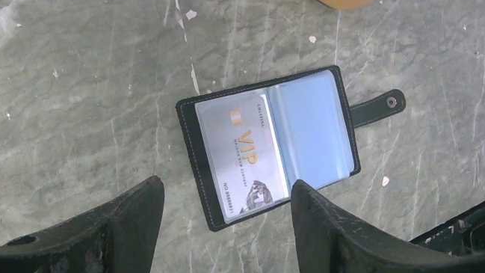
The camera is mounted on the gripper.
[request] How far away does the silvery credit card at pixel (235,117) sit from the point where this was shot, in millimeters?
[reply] Along the camera's viewing axis, the silvery credit card at pixel (235,117) is 252 mm out.
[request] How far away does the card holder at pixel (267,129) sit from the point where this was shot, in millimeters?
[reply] Along the camera's viewing axis, the card holder at pixel (267,129) is 263 mm out.
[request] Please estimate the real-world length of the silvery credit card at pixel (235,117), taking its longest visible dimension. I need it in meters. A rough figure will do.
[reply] Taking its longest dimension, the silvery credit card at pixel (235,117) measures about 0.09 m.
